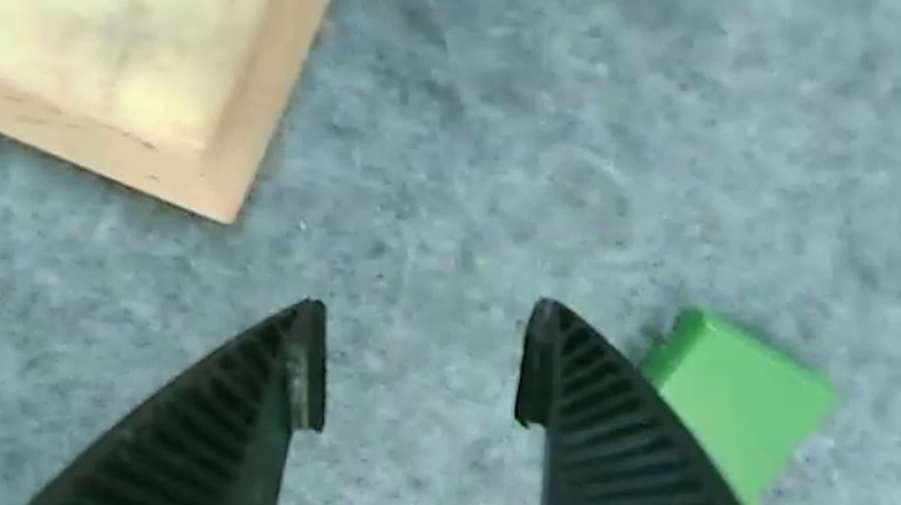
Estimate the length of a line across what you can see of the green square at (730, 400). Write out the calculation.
True size ≈ 3.4 cm
Endpoints: (659, 345), (794, 449)
Apparent size = √((794 − 659)² + (449 − 345)²) = 170 px
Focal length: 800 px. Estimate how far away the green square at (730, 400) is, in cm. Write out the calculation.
Distance = focal length × true size / apparent size = 800 × 3.4 / 170 = 16.0 cm
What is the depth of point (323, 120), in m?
0.153
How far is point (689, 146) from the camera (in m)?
0.154
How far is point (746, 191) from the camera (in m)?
0.157
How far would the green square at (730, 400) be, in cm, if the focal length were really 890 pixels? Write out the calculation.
Distance = focal length × true size / apparent size = 890 × 3.4 / 170 = 17.8 cm
